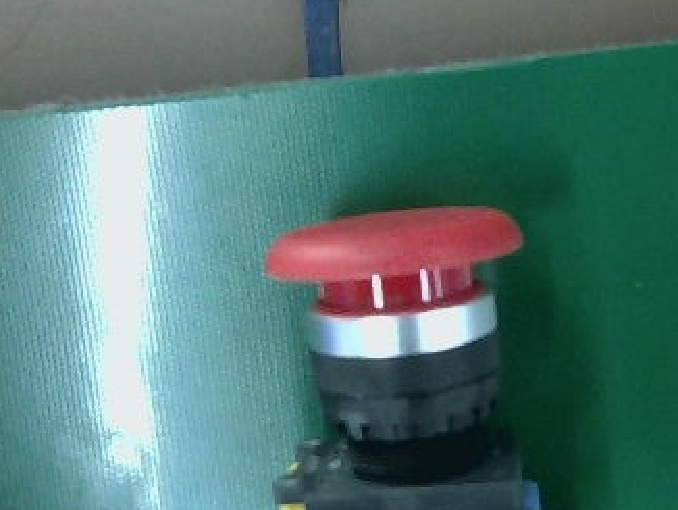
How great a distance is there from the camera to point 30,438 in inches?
7.19

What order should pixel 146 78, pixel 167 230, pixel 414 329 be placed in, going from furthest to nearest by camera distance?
pixel 146 78
pixel 167 230
pixel 414 329

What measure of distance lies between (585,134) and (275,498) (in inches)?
3.16

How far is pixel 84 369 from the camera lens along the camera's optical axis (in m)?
0.181

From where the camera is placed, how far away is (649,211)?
163mm

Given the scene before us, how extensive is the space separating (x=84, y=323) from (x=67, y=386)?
0.039 feet

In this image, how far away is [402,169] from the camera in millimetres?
170

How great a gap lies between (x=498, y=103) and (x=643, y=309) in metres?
0.044

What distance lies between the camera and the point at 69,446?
0.182 m

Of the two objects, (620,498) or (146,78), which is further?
(146,78)

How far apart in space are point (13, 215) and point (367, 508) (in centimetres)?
8.3

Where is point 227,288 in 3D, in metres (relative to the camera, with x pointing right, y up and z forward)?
(-0.020, -0.006, 0.176)

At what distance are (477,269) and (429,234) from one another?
24 mm

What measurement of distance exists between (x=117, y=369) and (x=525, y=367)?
7.3 cm

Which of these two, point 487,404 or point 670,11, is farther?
point 670,11

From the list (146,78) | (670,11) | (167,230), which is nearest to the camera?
(167,230)

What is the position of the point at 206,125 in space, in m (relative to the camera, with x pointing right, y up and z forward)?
(-0.023, 0.023, 0.174)

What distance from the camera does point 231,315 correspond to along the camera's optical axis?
0.576 ft

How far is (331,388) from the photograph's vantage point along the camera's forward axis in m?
0.155

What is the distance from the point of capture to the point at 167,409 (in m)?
0.178

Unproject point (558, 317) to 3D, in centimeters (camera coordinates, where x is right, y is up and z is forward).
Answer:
(3.8, -1.1, 16.6)

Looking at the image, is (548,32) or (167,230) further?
(548,32)

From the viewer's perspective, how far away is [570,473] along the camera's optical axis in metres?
0.166
